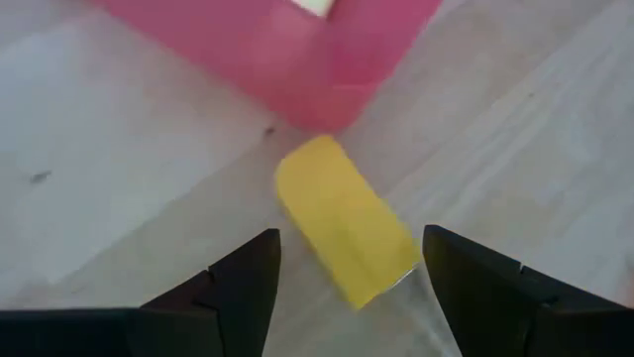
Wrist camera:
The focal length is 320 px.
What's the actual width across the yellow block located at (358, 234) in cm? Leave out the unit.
3.1
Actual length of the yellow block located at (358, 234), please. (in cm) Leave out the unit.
6.2
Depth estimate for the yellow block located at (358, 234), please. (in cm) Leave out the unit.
11.6
